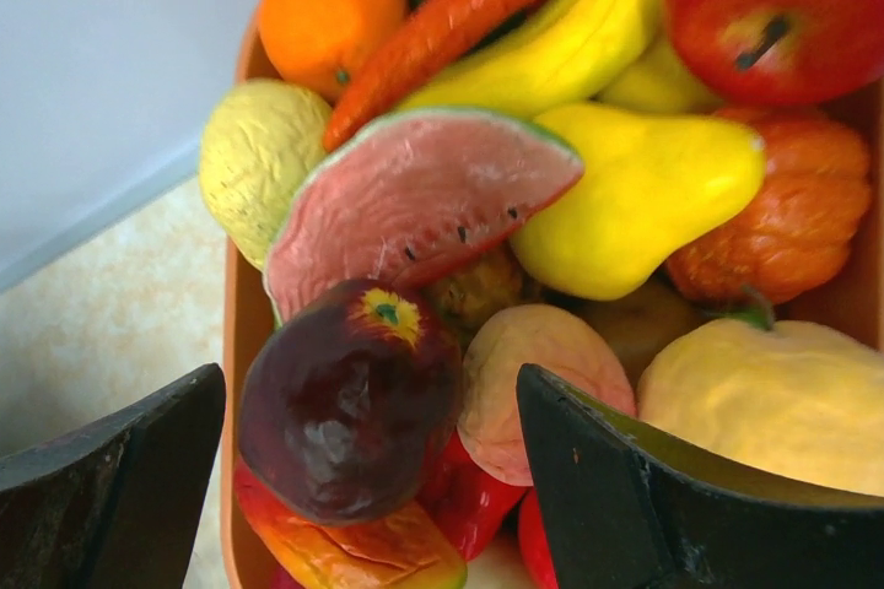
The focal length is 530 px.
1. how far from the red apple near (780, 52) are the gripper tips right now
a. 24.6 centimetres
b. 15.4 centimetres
b
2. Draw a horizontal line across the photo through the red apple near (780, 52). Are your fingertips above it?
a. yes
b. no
b
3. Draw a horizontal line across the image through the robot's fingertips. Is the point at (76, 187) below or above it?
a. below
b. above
b
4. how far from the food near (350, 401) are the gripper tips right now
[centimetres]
1.0 centimetres
